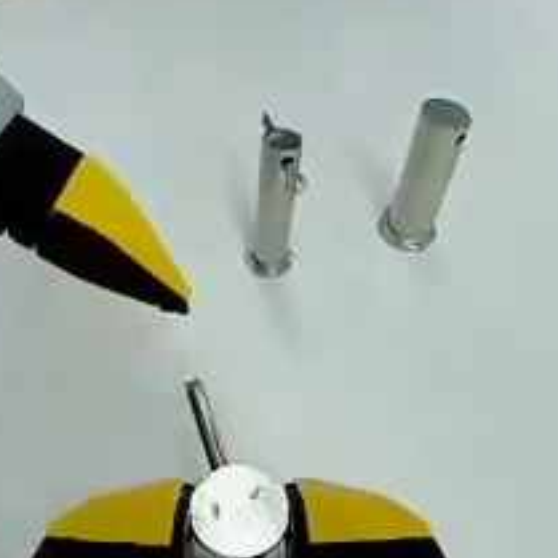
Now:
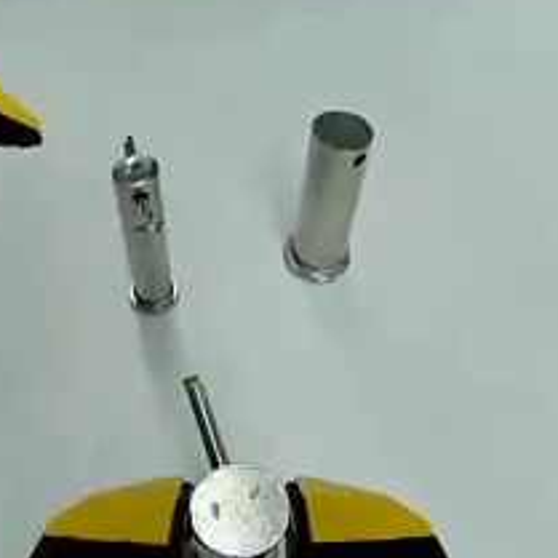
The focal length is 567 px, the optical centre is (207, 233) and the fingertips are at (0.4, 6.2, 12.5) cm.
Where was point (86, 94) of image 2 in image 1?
[138, 95]
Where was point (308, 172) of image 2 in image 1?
[412, 150]
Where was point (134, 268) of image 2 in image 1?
[254, 233]
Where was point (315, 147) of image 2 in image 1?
[422, 128]
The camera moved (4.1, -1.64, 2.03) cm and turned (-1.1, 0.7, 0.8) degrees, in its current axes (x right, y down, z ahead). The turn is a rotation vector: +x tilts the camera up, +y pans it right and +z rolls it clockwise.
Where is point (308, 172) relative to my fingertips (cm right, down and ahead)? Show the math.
Match in image 1: (412, 150)
Lens distortion: too large to triangulate
Depth by eye ≈ 18.2 cm
Right of the camera = (x − centre x) × depth / focal length = (308 − 207) × 18.2 / 567 = 3.2 cm
Down from the camera = (y − centre y) × depth / focal length = (172 − 233) × 18.2 / 567 = -2.0 cm
From the fingertips = (right, down, depth) − fingertips = (3.2, -2.0, 18.2) − (0.4, 6.2, 12.5) = (2.8, -8.2, 5.7) cm
If I closed now, would that point be between the fingertips? no
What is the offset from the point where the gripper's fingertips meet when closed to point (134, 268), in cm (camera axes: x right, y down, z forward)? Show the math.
Match in image 1: (254, 233)
Lens distortion: small
With the camera's turn undone = (254, 233) rotated by (1.1, -0.7, -0.8) degrees = (247, 222)
Shift in x = 247 − 134 = 113 px
Pixels from centre = 247 − 207 = 40 px
Depth = (focal length × move right − pixels from centre × move ahead) / shift = (567 × 4.1 − 40 × 2.03) / 113 = (2324.7 − 81.2) / 113 = 2243.5 / 113 = 19.9 cm
Right of the camera = (x − centre x) × depth / focal length = (134 − 207) × 19.9 / 567 = -2.6 cm
Down from the camera = (y − centre y) × depth / focal length = (268 − 233) × 19.9 / 567 = 1.2 cm
From the fingertips = (right, down, depth) − fingertips = (-2.6, 1.2, 19.9) − (0.4, 6.2, 12.5) = (-3.0, -5.0, 7.4) cm
If I closed now, would that point be between the fingertips? no
